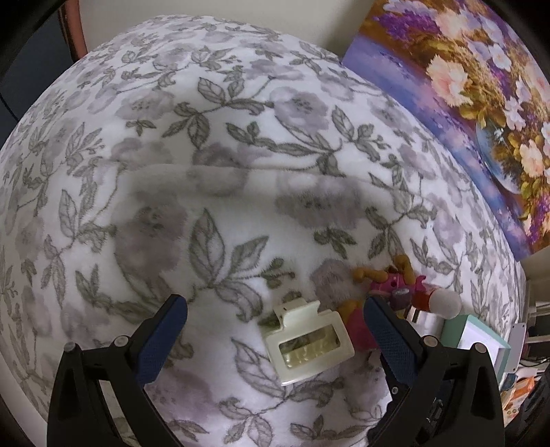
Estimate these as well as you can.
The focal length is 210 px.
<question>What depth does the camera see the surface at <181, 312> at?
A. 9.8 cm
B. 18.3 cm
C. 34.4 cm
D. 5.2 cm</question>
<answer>A</answer>
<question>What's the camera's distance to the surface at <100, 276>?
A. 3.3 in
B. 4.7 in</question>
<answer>B</answer>
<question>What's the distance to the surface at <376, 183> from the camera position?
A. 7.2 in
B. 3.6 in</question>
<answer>A</answer>
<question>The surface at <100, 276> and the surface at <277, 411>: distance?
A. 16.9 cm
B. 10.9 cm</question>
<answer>A</answer>
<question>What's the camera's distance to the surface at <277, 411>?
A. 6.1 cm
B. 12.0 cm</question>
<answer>B</answer>
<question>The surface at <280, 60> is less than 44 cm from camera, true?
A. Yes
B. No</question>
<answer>A</answer>
